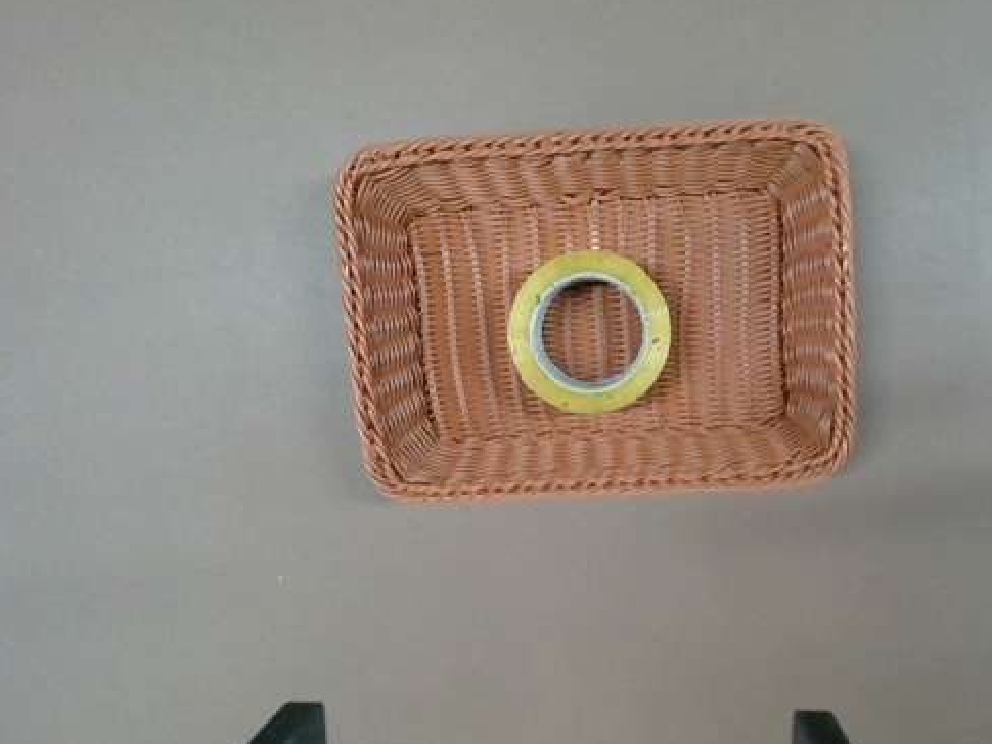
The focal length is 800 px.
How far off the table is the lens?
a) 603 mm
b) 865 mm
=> a
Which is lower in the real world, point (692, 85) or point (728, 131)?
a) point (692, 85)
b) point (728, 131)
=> a
